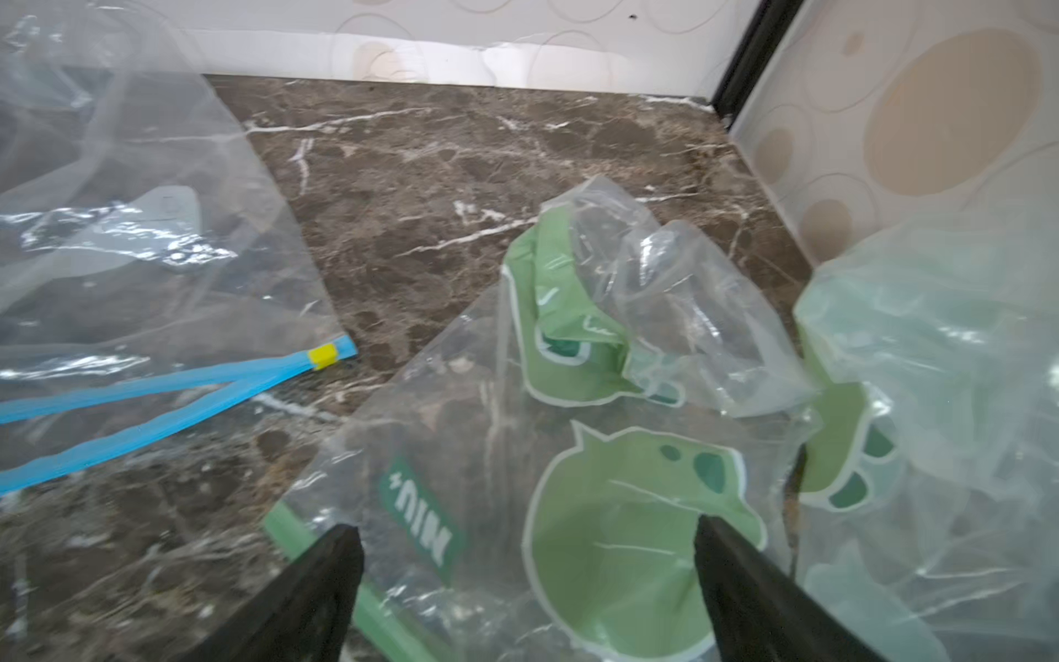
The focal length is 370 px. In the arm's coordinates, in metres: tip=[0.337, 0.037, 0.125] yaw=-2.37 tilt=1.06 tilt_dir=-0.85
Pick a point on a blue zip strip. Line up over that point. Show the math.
Blue zip strip: at (189, 375)
Spot straight below the gripper: (509, 567)
Error right in the picture ≈ -0.190 m
Error up in the picture ≈ 0.087 m
Picture right, in the arm's axes = (cos(yaw), sin(yaw)) = (cos(-2.37), sin(-2.37)) = (-0.717, -0.697)
Picture up, in the arm's axes = (-sin(yaw), cos(yaw)) = (0.697, -0.717)
Move = error right × picture right + error up × picture up = -0.190 × (-0.717, -0.697) + 0.087 × (0.697, -0.717) = (0.197, 0.070) m
Goal = tip + move = (0.337, 0.037) + (0.197, 0.070) = (0.534, 0.107) m
Distance to move = √(0.197² + 0.070²) = 0.209 m
Lined up before moving (within 0.02 m)? 0.209 ≥ 0.02, so no
